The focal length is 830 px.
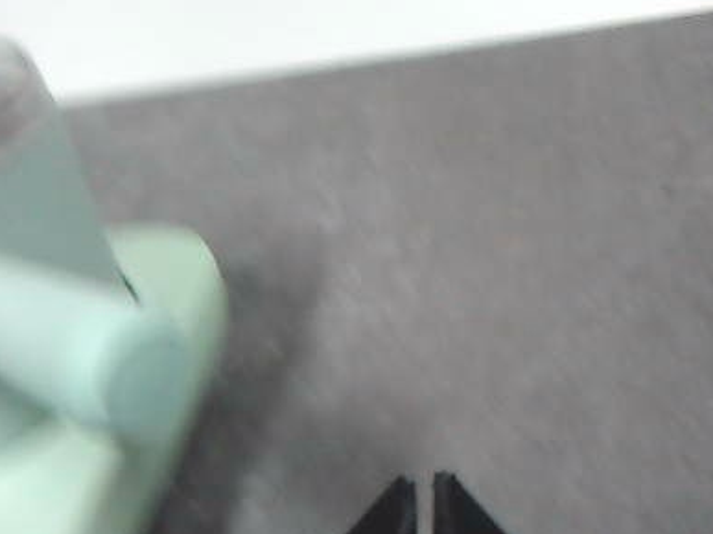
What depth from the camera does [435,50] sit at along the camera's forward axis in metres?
0.695

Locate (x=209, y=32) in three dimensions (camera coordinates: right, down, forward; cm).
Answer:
(-12.4, -19.8, 72.7)

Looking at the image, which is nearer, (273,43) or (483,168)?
(483,168)

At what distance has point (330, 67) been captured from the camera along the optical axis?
2.331 ft

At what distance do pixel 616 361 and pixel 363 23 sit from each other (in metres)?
0.458

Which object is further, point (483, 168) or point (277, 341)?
point (483, 168)

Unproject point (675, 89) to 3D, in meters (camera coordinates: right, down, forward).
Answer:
(0.207, -0.116, 0.533)

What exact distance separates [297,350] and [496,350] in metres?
0.090

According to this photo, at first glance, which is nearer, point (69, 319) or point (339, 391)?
point (69, 319)

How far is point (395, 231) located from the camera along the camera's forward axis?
44.9 cm

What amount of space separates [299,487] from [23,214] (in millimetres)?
131

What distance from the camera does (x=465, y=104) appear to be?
1.912 feet

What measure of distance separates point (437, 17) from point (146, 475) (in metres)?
0.510

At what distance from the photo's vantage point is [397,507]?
10.7cm

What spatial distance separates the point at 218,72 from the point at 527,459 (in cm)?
54.4

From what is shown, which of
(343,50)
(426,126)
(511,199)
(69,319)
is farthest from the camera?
(343,50)

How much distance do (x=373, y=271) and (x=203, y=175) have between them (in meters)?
0.198

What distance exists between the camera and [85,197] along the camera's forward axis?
11.66 inches

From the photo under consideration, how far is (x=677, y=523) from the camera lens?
0.250 meters

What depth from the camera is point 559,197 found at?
0.443 meters

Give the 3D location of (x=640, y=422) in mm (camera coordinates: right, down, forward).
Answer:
(102, 56, 290)

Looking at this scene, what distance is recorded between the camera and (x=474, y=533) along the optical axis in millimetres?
98

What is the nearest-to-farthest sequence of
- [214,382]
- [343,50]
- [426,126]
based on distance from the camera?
[214,382]
[426,126]
[343,50]
